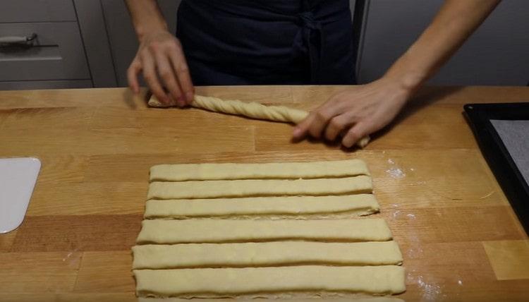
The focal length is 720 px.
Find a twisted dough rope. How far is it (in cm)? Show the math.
Position in the image: (250, 111)
Endpoints: (152, 97), (368, 137)
Size in pixels = √((368 − 152)² + (137 − 97)²) = 220 px
Real size ≈ 29.3 cm
Depth = focal length × real size ÷ size in pixels = 720 × 29.3 ÷ 220 = 95.9 cm
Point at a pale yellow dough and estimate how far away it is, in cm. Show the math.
Position in the image: (269, 280)
Endpoints: (137, 282), (404, 278)
Size in pixels = √((404 − 137)² + (282 − 278)²) = 267 px
Real size ≈ 28.6 cm
Depth = focal length × real size ÷ size in pixels = 720 × 28.6 ÷ 267 = 77.1 cm
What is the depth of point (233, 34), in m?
1.06
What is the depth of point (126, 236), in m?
0.82
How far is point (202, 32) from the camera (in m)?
1.09
